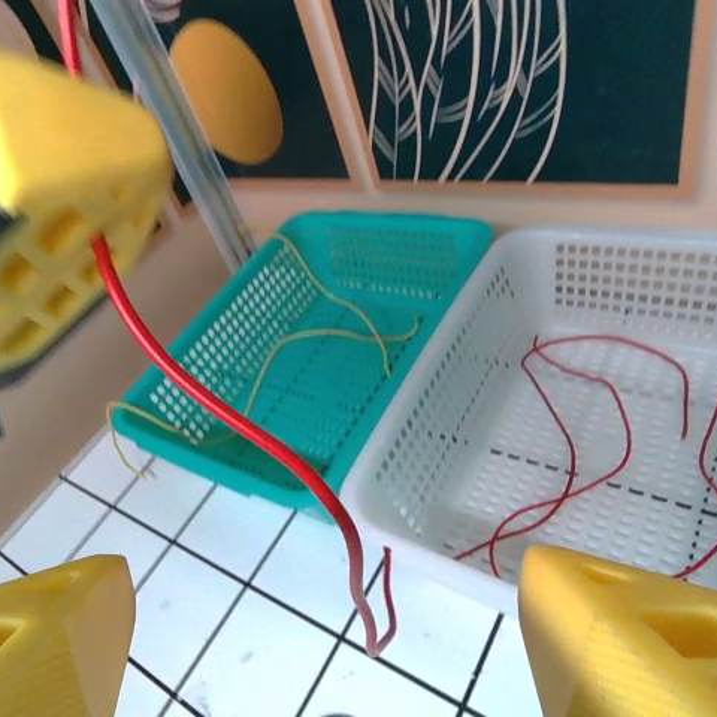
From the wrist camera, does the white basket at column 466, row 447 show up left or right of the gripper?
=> Right.
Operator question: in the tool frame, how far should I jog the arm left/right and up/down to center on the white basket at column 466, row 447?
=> 0.134 meters right, 0.221 meters down.
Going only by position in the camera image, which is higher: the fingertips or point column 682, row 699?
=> The fingertips.
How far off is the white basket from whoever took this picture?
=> About 0.514 meters.
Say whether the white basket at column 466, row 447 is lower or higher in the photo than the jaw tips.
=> Higher.
